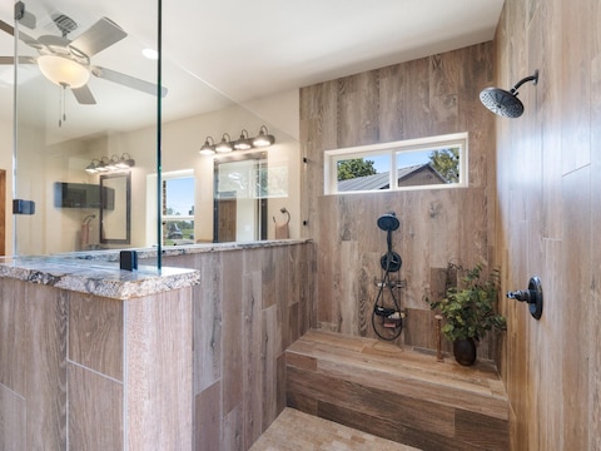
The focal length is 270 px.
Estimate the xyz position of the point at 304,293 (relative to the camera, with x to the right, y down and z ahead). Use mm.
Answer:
(46, 670, 2689)

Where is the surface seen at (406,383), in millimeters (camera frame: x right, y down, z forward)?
(723, 1079, 1862)

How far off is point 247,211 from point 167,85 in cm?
132

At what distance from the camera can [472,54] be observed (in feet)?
7.33

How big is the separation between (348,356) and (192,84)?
289 centimetres

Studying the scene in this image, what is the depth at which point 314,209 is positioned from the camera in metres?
2.85

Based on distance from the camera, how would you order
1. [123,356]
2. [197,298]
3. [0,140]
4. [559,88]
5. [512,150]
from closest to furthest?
1. [123,356]
2. [559,88]
3. [197,298]
4. [512,150]
5. [0,140]

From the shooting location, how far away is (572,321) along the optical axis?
2.81 feet

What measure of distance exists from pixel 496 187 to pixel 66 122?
326cm

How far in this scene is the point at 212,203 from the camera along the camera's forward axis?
2992 millimetres

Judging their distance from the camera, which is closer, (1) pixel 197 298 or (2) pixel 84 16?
(1) pixel 197 298

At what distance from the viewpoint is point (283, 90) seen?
3.00m

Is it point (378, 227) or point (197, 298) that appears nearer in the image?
point (197, 298)

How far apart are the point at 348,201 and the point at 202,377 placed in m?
1.91

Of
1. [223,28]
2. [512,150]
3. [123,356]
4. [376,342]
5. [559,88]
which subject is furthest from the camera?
[376,342]

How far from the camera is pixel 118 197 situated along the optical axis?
74.6 inches

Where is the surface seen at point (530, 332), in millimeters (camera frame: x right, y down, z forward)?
(1106, 515, 1311)

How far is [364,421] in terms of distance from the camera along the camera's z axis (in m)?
1.93

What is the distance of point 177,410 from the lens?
66cm

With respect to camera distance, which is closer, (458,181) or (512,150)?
(512,150)

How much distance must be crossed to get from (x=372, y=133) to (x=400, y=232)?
0.97 m

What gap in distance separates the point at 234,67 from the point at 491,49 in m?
2.17

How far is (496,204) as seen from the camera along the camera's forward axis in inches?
82.8
